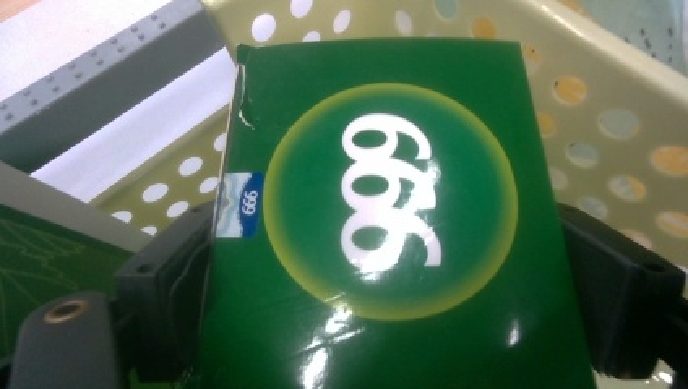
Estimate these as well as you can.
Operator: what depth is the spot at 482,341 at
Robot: In camera coordinates, the spot at 482,341 has a depth of 6.1 cm.
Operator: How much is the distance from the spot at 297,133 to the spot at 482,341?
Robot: Measured in 3D, the distance from the spot at 297,133 to the spot at 482,341 is 5.4 cm.
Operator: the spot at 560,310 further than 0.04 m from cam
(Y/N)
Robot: Y.
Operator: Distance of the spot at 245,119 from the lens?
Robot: In camera coordinates, the spot at 245,119 has a depth of 8.1 cm.
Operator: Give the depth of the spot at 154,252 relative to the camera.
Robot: From the viewpoint of this photo, the spot at 154,252 is 6.8 cm away.
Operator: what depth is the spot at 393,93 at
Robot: Relative to the camera, the spot at 393,93 sits at a depth of 7.9 cm.
